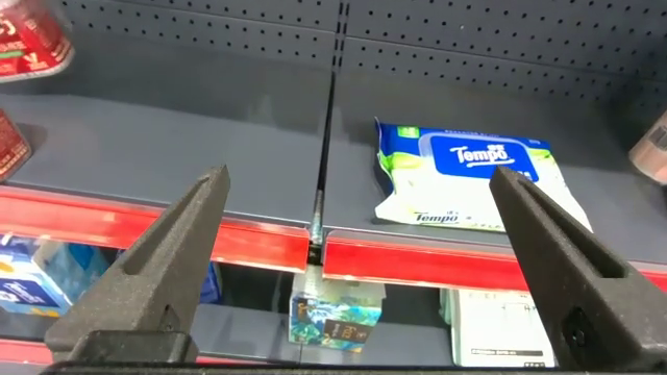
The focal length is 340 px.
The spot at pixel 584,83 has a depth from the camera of 20.4 inches.
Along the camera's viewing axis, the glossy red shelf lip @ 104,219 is 11.7 inches out.
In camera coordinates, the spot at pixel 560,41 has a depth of 18.8 inches.
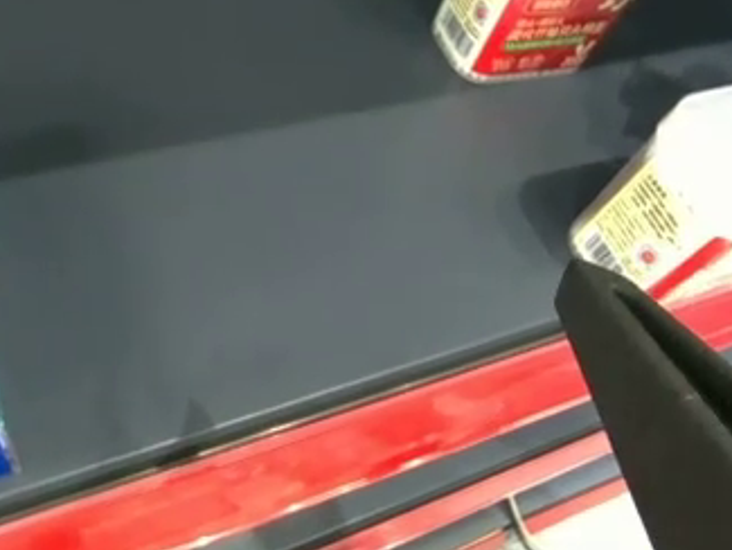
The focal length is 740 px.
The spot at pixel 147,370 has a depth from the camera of 11.1 inches.
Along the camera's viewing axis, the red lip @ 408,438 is 12.4 inches out.
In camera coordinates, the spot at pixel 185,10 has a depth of 15.9 inches.
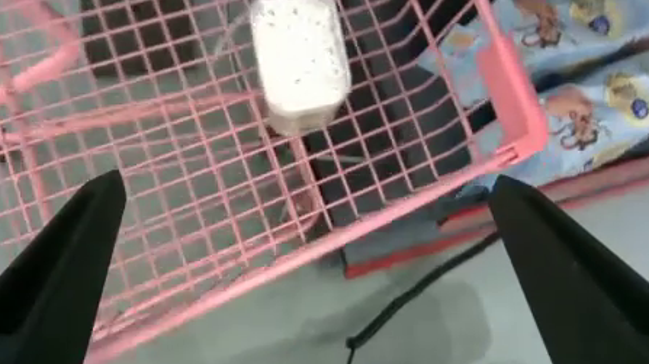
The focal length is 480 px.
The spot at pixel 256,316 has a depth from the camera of 37.6 inches.
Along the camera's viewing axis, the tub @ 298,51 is 13.3 inches out.
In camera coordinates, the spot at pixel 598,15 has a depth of 19.5 inches.
